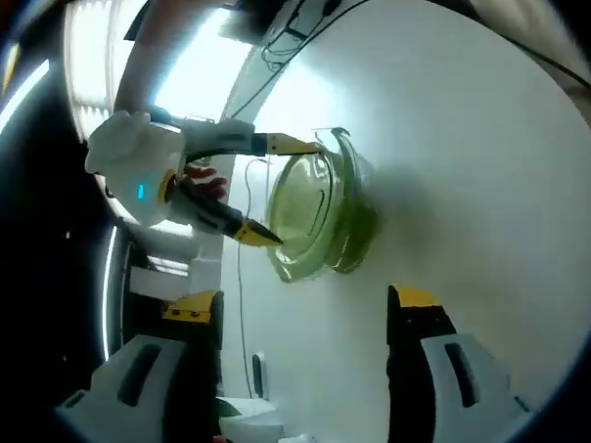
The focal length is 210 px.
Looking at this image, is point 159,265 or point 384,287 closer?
point 384,287

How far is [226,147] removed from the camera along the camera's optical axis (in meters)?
0.17

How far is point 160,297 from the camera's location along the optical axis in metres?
3.84

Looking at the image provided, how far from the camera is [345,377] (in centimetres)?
19.0

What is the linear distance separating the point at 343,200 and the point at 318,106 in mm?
313

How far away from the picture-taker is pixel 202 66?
40.79 inches

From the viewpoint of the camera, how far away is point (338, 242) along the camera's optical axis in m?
0.16

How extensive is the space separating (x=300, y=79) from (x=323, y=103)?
24.1 cm

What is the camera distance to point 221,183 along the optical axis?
221 millimetres

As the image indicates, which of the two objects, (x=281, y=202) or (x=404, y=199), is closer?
(x=404, y=199)

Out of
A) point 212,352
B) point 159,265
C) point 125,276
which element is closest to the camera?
point 212,352

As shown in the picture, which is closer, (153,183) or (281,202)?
(153,183)

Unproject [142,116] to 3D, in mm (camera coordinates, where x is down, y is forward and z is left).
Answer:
(-72, 104, 111)

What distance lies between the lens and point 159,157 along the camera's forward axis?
11.1cm

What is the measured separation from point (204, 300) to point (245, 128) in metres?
0.15

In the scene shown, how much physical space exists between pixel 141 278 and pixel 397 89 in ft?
17.51

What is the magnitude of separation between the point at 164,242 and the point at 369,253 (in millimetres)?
4613

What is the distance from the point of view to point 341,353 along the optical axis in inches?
8.17

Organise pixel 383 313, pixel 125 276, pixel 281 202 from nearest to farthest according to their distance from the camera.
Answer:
1. pixel 383 313
2. pixel 281 202
3. pixel 125 276

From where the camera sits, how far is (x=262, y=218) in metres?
0.54

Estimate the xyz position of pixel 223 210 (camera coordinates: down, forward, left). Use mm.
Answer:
(-10, 204, 74)

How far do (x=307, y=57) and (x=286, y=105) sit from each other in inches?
7.34

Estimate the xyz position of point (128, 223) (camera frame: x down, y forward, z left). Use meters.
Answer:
(0.109, 3.147, 3.320)
